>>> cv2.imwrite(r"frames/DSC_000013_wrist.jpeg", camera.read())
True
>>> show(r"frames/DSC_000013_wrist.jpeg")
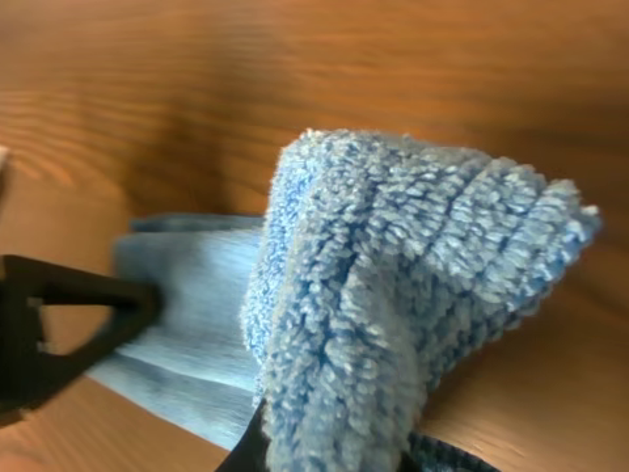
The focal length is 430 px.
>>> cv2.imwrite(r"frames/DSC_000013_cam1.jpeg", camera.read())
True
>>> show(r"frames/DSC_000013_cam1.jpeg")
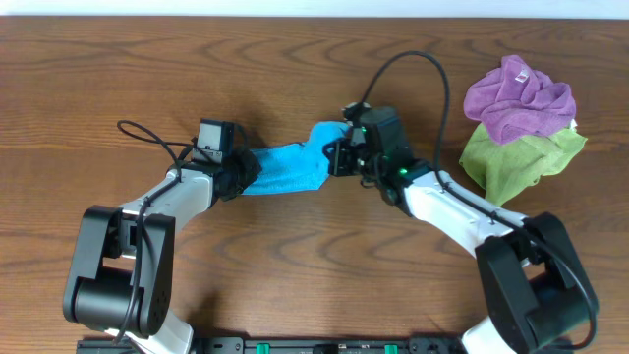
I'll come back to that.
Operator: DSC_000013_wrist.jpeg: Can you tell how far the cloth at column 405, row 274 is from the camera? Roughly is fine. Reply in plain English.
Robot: The cloth at column 405, row 274 sits about 9 centimetres away.
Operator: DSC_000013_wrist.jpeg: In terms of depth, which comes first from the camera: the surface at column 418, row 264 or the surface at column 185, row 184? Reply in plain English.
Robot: I'd say the surface at column 418, row 264.
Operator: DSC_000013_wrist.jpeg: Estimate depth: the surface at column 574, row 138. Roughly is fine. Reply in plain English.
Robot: About 15 centimetres.
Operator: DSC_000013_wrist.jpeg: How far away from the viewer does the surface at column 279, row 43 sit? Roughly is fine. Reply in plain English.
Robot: Roughly 24 centimetres.
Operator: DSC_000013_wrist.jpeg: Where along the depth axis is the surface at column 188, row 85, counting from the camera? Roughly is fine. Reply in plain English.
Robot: 27 centimetres.
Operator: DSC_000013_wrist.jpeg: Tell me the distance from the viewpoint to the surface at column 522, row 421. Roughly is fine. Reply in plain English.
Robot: It's 14 centimetres away.
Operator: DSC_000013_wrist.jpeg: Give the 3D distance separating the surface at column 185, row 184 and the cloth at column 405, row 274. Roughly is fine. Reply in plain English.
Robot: I'd say 20 centimetres.
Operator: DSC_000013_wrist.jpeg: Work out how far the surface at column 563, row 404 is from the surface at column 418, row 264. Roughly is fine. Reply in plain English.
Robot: The distance is about 9 centimetres.
